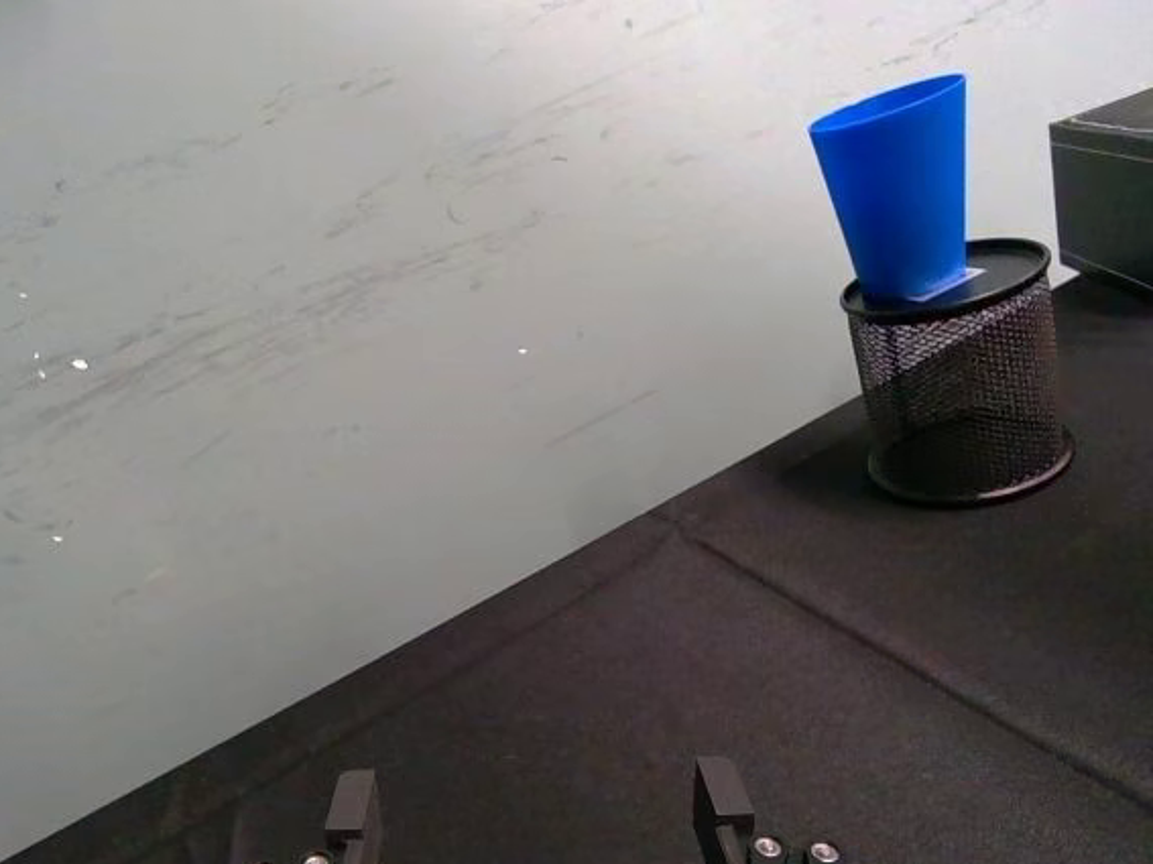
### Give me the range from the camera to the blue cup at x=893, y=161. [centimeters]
roughly 33.3 cm

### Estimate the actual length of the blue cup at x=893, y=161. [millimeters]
roughly 93 mm

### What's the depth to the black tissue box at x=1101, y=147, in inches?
roughly 18.1 in

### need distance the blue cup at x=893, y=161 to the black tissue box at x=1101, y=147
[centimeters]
roughly 23.2 cm

